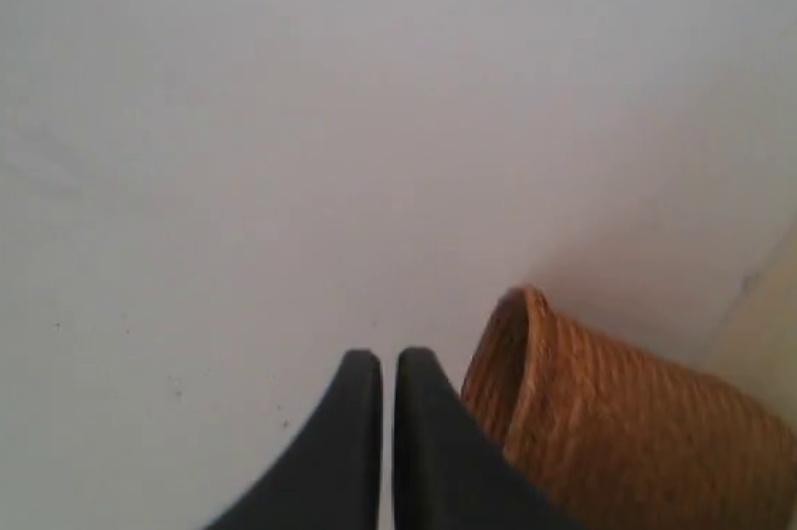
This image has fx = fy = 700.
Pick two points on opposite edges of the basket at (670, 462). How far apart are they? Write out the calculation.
True size: about 31.5 cm
Edge pixels: (468, 369), (786, 525)
Size in the image = sqrt((786 - 468)^2 + (525 - 369)^2) = 354 px
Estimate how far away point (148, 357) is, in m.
0.83
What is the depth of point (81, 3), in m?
0.64
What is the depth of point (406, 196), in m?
0.70
